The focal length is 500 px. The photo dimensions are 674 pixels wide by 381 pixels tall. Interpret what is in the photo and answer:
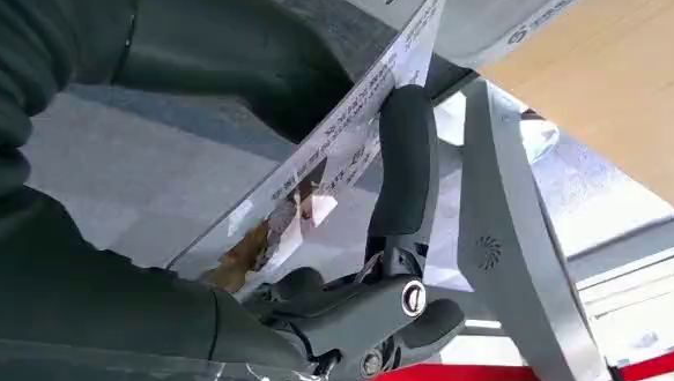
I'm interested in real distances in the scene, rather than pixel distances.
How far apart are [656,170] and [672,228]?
309.7 cm

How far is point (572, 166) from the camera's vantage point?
2.102 meters

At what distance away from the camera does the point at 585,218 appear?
8.765ft

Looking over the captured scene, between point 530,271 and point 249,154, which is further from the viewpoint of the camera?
point 249,154

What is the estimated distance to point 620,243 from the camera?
122.56 inches

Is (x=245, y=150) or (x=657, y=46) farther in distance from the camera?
(x=245, y=150)

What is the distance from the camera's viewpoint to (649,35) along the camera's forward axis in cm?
27.4

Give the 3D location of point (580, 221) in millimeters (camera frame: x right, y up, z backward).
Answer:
(1369, -173, -2705)

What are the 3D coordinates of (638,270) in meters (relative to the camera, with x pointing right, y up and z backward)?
(2.123, -0.567, -3.354)

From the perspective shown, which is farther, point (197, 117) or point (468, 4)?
point (197, 117)

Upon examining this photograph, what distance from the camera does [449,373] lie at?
3.305 feet

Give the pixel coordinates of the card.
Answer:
(337, 142)

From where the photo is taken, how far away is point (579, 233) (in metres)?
2.880

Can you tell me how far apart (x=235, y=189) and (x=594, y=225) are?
210.5cm

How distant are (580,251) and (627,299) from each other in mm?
624

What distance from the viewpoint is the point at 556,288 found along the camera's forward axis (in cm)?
126.7

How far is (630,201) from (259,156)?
203.5 centimetres

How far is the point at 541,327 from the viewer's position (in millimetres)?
1147
